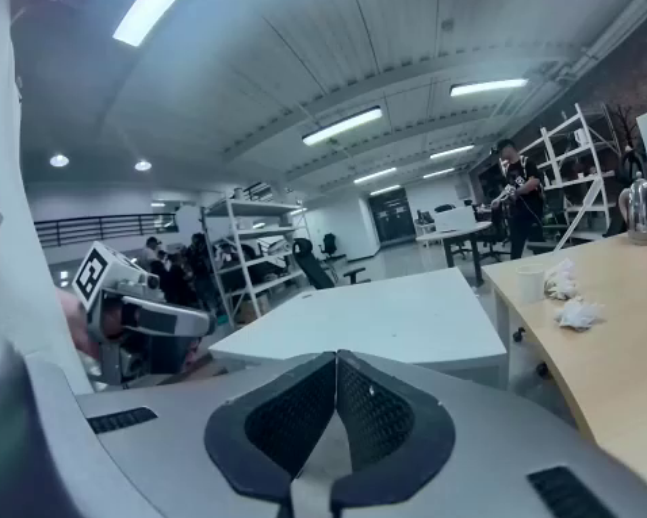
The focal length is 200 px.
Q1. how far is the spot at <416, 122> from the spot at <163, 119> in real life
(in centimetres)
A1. Best guess: 424.1 centimetres.

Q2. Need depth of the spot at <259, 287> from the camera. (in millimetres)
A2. 2664 millimetres or so.

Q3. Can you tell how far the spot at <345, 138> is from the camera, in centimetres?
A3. About 369.4 centimetres.

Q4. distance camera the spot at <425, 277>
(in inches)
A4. Somewhere near 30.3 inches.

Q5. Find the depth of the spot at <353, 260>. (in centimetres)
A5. Close to 554.5 centimetres.

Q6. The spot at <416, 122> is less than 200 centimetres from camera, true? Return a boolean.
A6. false

